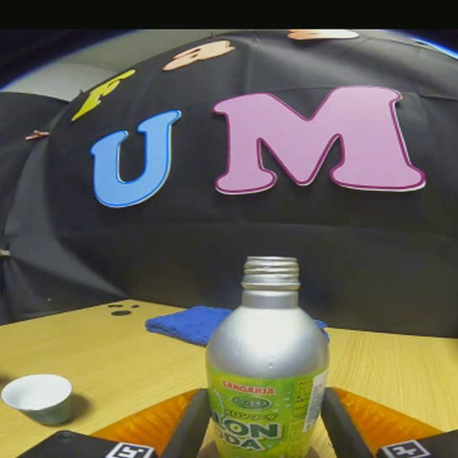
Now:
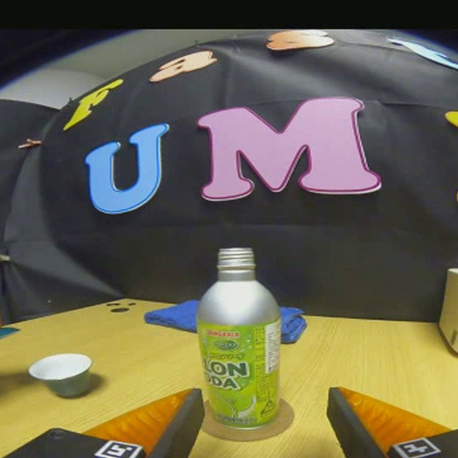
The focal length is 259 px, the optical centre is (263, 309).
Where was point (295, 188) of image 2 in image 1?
[325, 182]
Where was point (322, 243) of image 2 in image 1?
[354, 246]
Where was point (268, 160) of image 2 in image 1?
[294, 150]
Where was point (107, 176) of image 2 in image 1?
[112, 167]
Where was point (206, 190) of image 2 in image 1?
[221, 182]
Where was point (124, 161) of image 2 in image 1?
[132, 150]
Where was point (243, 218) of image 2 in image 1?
[263, 216]
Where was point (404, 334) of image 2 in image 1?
[438, 354]
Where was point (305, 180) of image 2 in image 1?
[337, 174]
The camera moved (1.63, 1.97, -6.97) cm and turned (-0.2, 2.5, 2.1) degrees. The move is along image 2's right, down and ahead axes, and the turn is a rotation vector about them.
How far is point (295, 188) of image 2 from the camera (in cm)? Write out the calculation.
Same point in image 1: (325, 182)
Lens distortion: too large to triangulate
Depth by eye: about 45.0 cm
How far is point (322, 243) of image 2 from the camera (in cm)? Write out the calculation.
Same point in image 1: (354, 246)
Lens distortion: too large to triangulate
Depth by eye: about 48.9 cm
